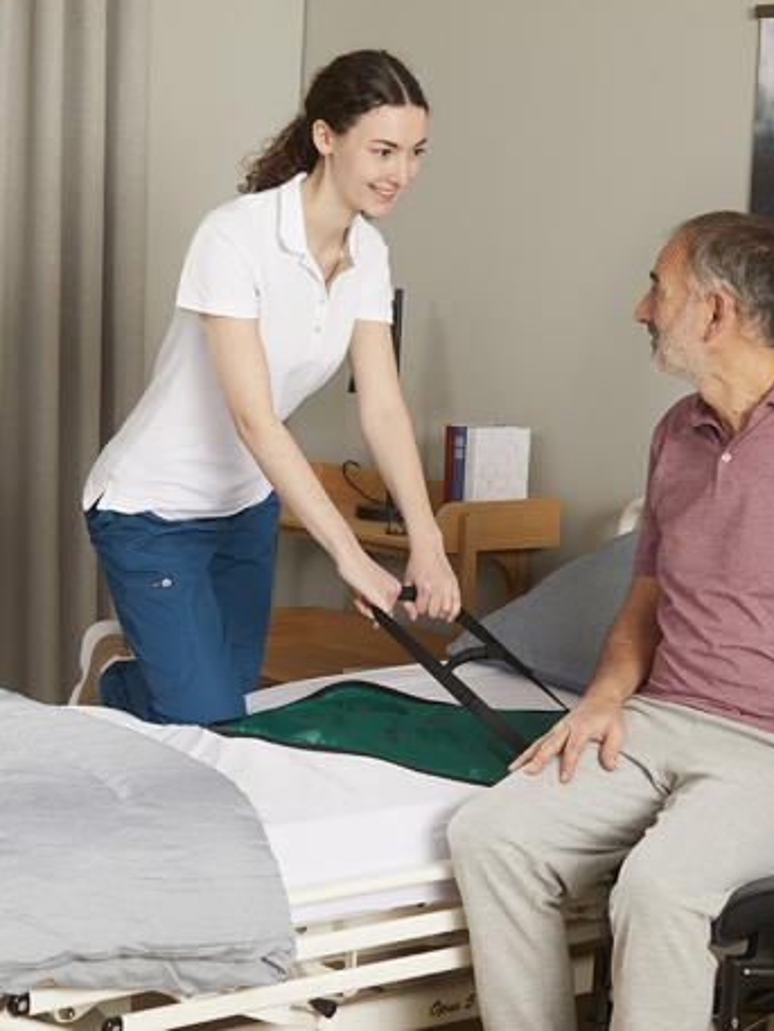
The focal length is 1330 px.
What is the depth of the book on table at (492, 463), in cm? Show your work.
Edge pixels: (444, 465), (528, 465)
Real span ~ 19.1 cm
Span in pixels = 528 - 444 = 84 px
Distance from the camera = focal length * real span / span in pixels = 1330 * 19.1 / 84 = 302.4 cm
